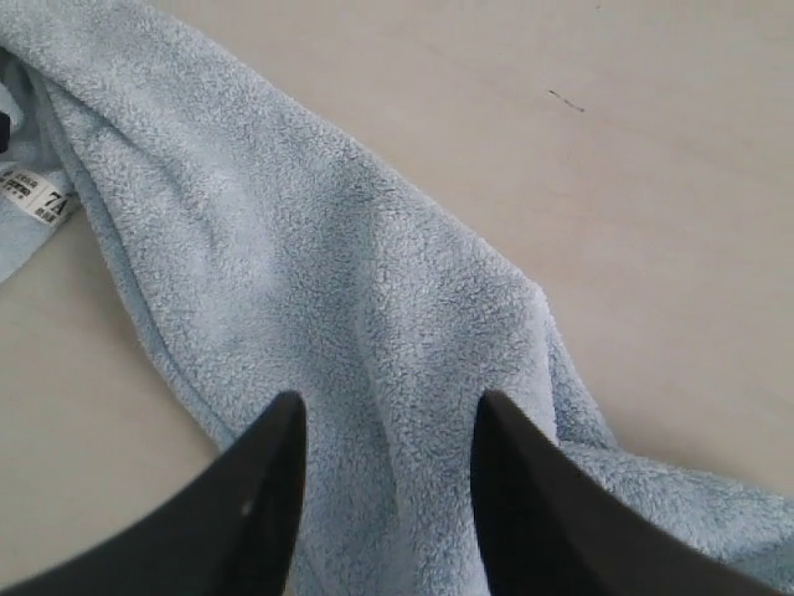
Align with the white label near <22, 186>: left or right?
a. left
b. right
a

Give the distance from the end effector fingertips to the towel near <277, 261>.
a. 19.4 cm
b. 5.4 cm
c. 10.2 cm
a

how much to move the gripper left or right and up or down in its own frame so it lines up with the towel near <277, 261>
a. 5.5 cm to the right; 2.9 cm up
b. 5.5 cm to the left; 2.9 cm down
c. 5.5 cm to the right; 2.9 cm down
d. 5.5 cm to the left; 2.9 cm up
b

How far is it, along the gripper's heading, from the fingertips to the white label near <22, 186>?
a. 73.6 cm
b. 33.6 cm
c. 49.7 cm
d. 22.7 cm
d

